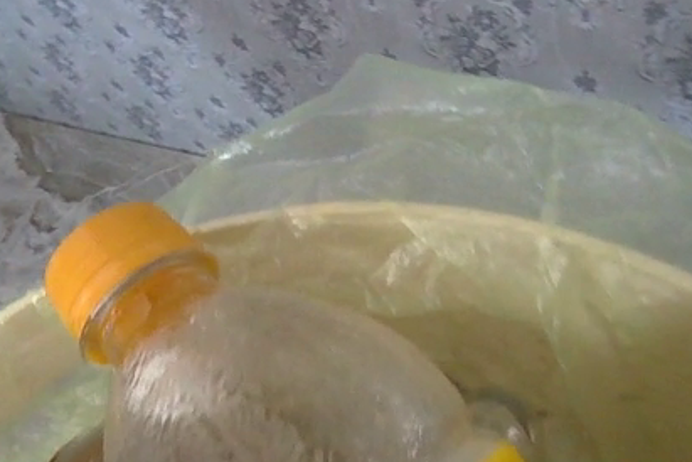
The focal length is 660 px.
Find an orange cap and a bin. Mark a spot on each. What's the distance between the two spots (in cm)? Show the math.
Orange cap: pixel (123, 240), depth ≈ 12.2 cm
Bin: pixel (561, 316), depth ≈ 13.6 cm
Difference in the image plane ≈ 8.7 cm
Depth difference = 13.6 − 12.2 = 1.4 cm
Straight-line distance = √(difference in the image plane² + depth difference²) = √(8.7² + 1.4²) = 8.8 cm
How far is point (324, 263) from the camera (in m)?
0.152
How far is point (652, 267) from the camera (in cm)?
11.4
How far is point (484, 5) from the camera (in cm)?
32.9
